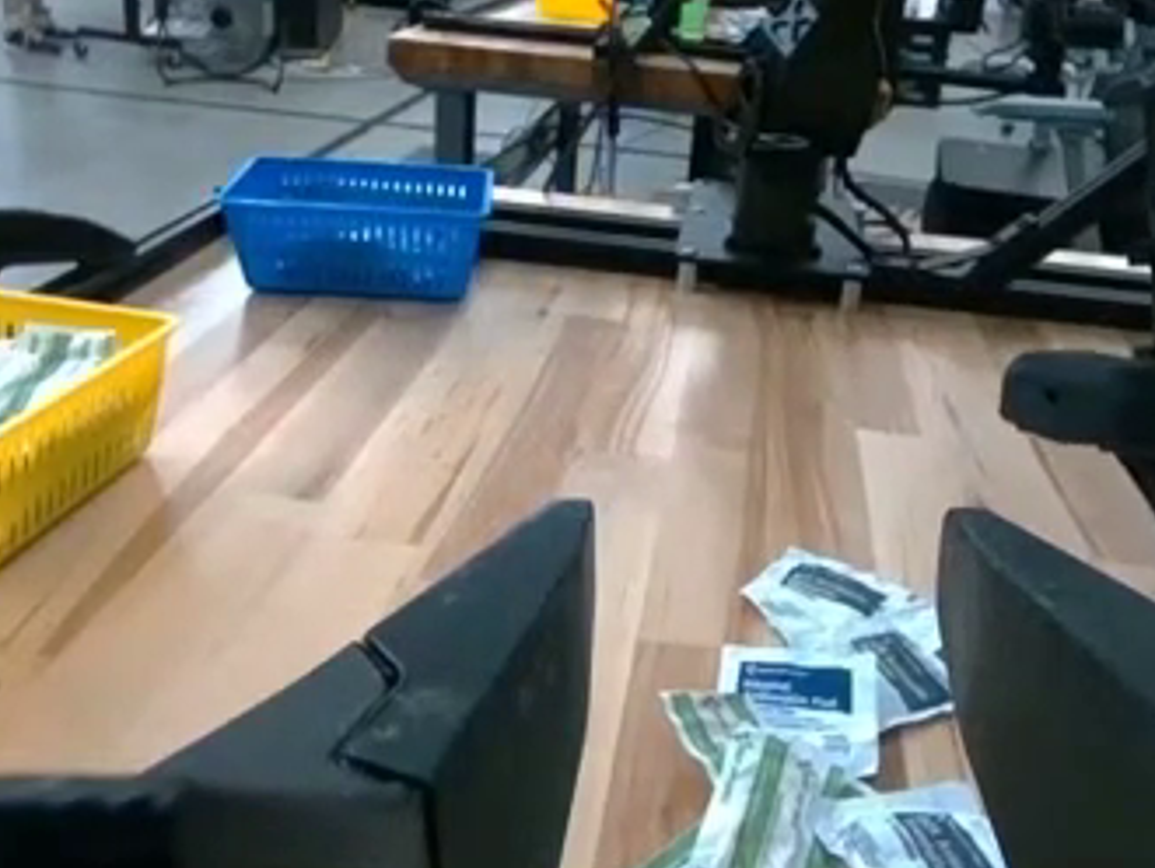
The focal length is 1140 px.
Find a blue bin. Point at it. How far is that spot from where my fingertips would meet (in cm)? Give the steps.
Where the fingertips would meet: pixel (787, 580), depth ≈ 11.0 cm
Blue bin: pixel (362, 229), depth ≈ 65.9 cm
Ahead = object depth - fingertip depth = 65.9 - 11.0 = 54.9 cm
Right of the fingertips ≈ -19.6 cm
Down from the fingertips ≈ -10.7 cm
Distance = sqrt(ahead^2 + right^2 + down^2) = sqrt(54.9^2 + (-19.6)^2 + (-10.7)^2) = 59.3 cm
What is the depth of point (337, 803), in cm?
5.3
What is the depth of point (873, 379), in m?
0.635
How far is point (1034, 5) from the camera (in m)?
1.590
